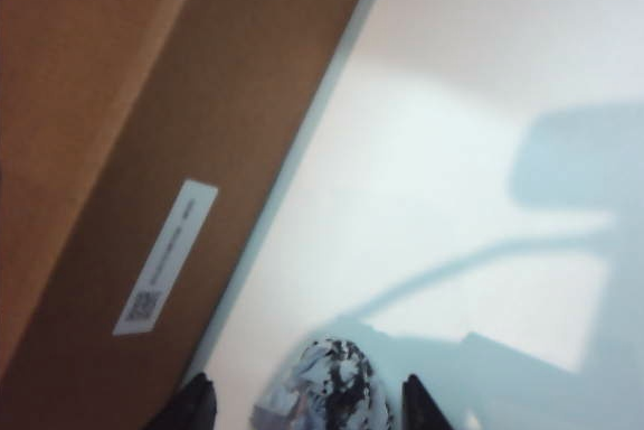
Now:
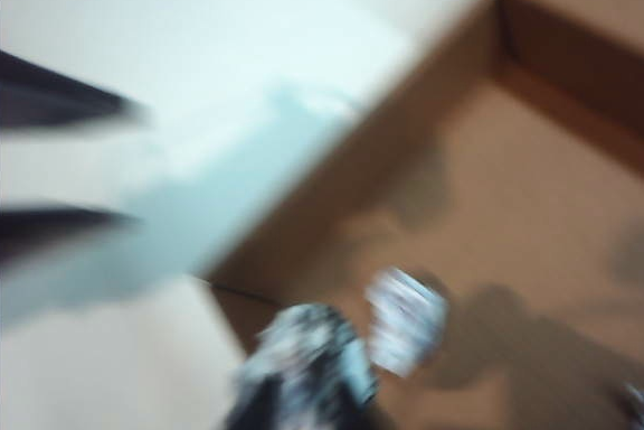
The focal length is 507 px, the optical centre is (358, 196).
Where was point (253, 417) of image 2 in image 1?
on the gripper
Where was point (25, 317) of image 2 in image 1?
out of view
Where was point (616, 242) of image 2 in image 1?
[126, 43]
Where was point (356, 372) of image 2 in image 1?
moved
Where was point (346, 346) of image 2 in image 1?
moved
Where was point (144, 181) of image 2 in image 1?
out of view
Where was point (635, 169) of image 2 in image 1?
out of view
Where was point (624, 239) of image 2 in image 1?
[132, 37]
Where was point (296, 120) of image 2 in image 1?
out of view
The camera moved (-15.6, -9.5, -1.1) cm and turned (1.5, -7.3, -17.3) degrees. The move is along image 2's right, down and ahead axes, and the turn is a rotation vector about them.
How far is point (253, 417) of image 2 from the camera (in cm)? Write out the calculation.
Same point in image 1: it moves with the camera, so can't triangulate
Depth ≈ 8.3 cm
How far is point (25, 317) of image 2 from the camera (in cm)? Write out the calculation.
Same point in image 1: out of view, so can't triangulate
Depth ≈ 38.7 cm
